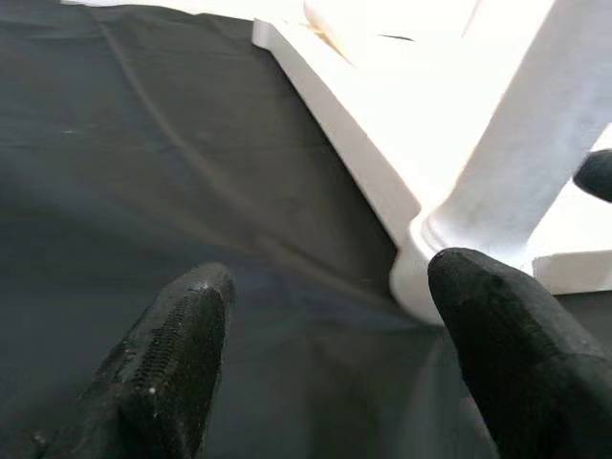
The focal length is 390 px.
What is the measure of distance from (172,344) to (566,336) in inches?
2.56

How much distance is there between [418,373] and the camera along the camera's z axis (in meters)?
0.164

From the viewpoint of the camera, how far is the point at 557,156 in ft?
0.413

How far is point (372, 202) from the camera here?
24.0 centimetres

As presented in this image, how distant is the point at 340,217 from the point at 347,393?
0.118m

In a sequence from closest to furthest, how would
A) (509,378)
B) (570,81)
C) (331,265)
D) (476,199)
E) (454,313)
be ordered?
(509,378), (454,313), (570,81), (476,199), (331,265)

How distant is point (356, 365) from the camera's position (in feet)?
0.529

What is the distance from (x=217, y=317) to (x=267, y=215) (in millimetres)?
148

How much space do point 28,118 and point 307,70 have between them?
220 millimetres

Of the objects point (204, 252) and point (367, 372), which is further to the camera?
point (204, 252)

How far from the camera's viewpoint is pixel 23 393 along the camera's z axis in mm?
133

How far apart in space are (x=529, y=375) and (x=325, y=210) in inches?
7.46

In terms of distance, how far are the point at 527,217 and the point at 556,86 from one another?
45 mm

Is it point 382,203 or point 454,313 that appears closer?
point 454,313

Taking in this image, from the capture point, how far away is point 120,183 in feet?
0.760

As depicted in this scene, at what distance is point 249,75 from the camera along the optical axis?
42.9cm

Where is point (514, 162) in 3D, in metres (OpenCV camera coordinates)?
(0.070, -0.023, 0.131)

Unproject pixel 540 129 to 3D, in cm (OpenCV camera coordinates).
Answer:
(7.4, -3.2, 12.3)

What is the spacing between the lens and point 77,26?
0.454 m

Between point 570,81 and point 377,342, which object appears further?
point 377,342

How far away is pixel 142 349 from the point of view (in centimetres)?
6.6

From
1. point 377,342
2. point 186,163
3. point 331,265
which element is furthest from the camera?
point 186,163

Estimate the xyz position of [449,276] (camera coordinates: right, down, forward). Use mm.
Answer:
(33, 11, 91)
